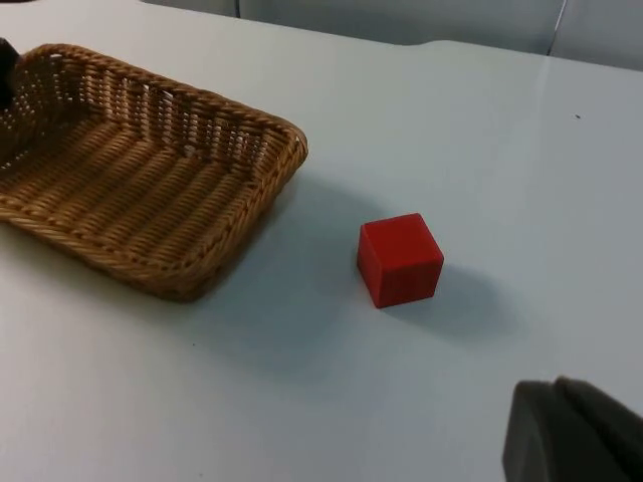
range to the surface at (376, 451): 40.7 cm
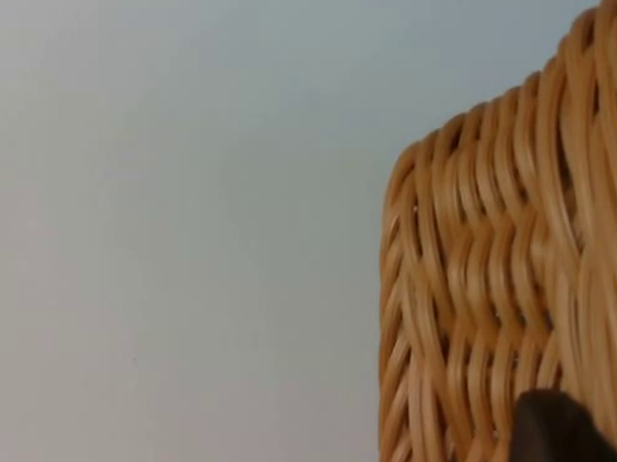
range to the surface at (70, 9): 31.9 cm
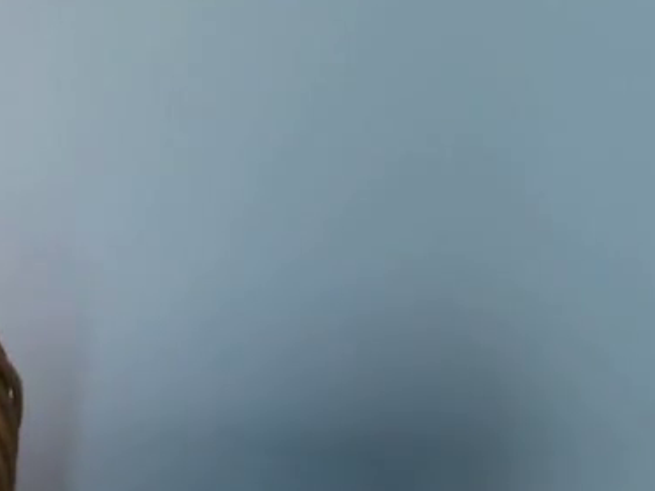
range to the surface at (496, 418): 38.0 cm
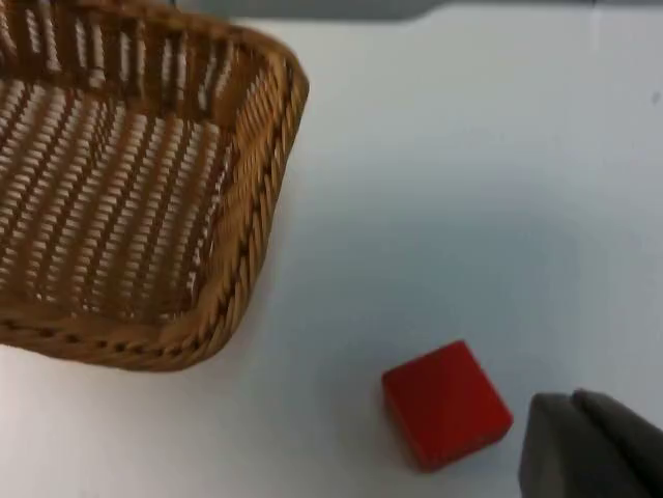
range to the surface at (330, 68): 57.7 cm
